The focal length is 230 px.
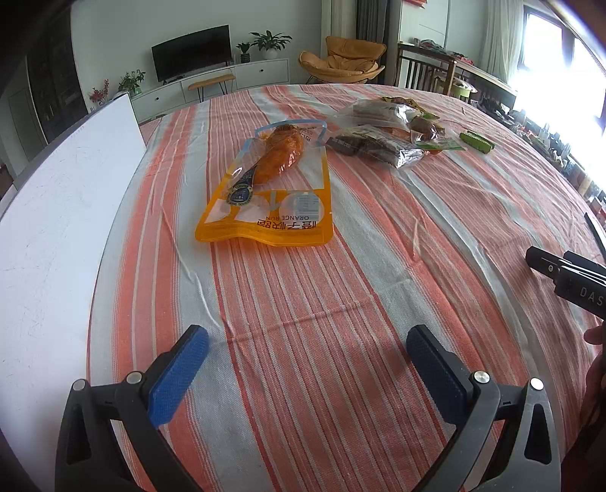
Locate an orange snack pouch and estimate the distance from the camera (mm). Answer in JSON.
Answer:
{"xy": [273, 189], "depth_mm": 177}

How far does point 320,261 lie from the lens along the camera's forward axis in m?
0.14

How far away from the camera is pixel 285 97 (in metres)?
0.34

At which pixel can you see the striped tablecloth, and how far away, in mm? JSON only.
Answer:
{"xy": [341, 303], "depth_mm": 121}

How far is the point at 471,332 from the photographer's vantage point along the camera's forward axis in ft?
0.35

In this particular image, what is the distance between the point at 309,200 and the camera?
0.16 metres

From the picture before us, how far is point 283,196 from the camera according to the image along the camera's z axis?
0.16 metres

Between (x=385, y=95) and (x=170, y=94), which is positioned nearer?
(x=385, y=95)

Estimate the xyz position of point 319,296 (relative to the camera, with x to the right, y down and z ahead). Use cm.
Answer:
(0.7, 2.0, 12.3)

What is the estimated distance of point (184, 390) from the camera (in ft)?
0.25

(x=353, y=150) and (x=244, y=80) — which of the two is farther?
(x=244, y=80)

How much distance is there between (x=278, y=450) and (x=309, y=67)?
2050 millimetres

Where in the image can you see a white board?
(57, 227)

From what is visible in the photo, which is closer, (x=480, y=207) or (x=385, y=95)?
(x=480, y=207)

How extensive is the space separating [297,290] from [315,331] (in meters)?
0.03

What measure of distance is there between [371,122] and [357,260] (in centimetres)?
20.5

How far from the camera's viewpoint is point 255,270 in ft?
0.44

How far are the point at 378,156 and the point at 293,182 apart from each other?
3.35 inches

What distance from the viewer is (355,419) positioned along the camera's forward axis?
8.6cm

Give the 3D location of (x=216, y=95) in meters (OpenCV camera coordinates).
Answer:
(-0.965, -1.730, 1.886)

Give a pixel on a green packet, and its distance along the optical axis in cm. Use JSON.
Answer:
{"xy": [476, 141], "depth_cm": 25.3}
